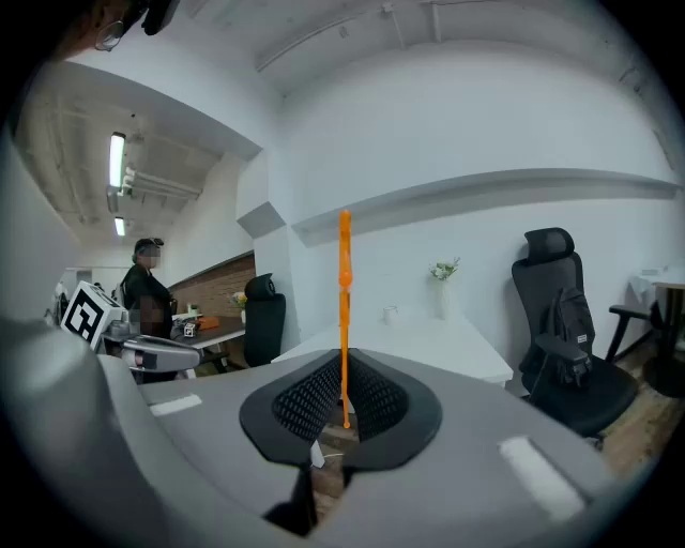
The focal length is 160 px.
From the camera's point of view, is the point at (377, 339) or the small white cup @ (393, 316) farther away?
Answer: the small white cup @ (393, 316)
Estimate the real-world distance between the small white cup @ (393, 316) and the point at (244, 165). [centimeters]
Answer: 167.6 centimeters
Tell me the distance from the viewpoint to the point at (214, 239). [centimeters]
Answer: 177.8 centimeters
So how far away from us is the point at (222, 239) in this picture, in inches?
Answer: 65.9 inches
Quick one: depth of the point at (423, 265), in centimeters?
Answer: 88.9 centimeters
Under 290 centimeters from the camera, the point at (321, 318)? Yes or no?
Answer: yes
